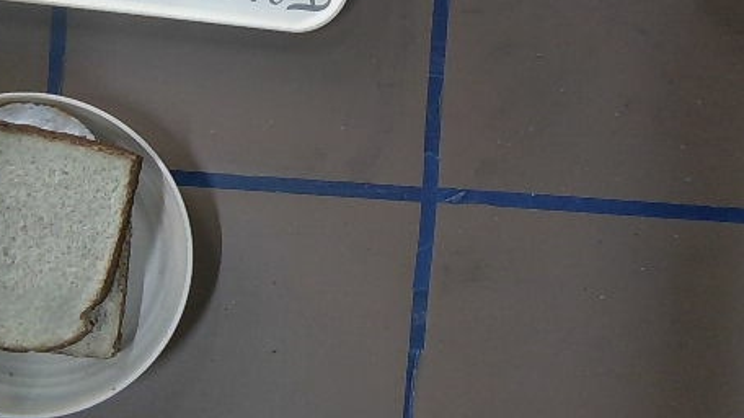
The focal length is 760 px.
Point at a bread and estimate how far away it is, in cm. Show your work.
Pixel: (35, 200)
Edges: (4, 347), (45, 131)
Size in the image = √((45 − 4)² + (347 − 131)²) = 220 px
Real size ≈ 13.6 cm
Distance = focal length × real size ÷ size in the image = 760 × 13.6 ÷ 220 = 47.0 cm
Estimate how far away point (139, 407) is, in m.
0.498
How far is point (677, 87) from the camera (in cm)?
49.2
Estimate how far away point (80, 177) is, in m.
0.446
